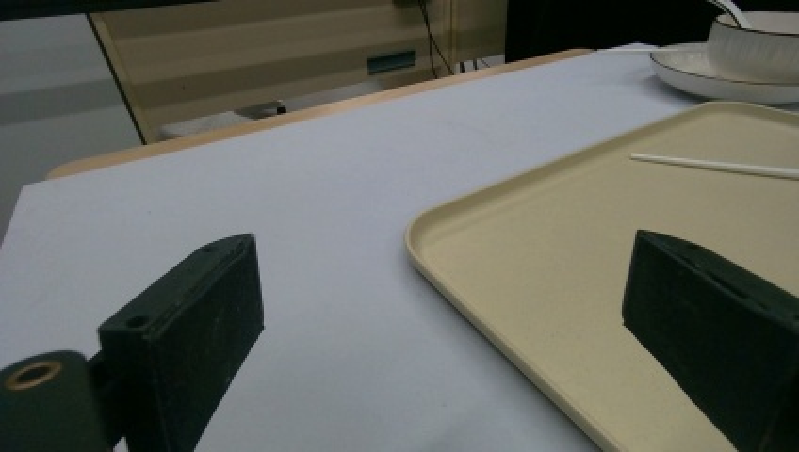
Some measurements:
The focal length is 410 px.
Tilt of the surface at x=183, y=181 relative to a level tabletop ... 0°
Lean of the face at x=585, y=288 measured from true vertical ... 89°
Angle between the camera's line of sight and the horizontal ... 35°
